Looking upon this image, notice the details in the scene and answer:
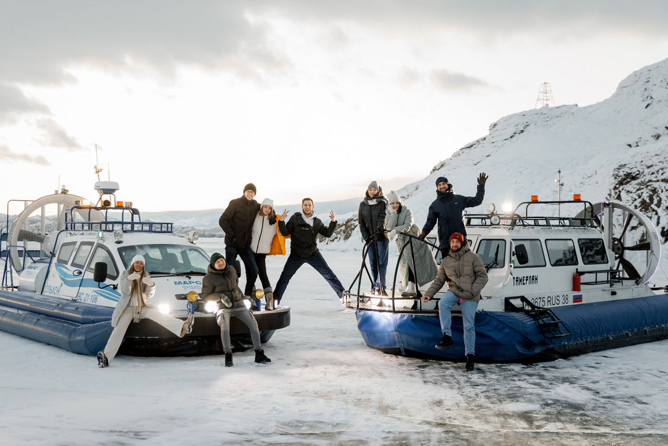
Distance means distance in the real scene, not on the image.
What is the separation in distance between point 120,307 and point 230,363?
1.54 m

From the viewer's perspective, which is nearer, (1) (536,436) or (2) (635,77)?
(1) (536,436)

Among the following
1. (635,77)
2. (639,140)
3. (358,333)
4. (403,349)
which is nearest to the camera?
(403,349)

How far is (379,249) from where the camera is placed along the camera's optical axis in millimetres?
9522

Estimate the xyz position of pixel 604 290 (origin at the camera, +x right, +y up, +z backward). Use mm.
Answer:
(4263, -1062, -9566)

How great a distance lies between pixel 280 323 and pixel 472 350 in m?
2.70

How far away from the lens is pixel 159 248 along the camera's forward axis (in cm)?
917

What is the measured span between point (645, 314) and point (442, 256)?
3487 millimetres

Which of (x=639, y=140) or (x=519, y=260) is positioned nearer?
(x=519, y=260)

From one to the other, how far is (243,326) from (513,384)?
11.6 ft

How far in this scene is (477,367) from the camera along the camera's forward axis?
7.65m

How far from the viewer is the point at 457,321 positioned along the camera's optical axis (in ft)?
25.0

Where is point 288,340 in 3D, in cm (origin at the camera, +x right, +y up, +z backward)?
(-70, -184, -947)

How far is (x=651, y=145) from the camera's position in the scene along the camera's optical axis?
129 ft

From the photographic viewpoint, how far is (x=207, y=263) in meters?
9.59

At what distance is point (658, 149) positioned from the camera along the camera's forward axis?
121 ft

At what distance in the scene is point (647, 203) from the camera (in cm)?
3114

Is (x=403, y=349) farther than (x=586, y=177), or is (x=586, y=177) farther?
(x=586, y=177)

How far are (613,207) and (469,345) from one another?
16.3 ft

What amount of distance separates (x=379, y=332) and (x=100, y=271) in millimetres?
3894

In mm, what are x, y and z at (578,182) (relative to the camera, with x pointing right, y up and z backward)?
(17390, 2850, -43113)

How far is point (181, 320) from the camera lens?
25.5 feet

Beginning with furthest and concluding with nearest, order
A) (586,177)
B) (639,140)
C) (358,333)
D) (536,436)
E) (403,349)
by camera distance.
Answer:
(639,140)
(586,177)
(358,333)
(403,349)
(536,436)
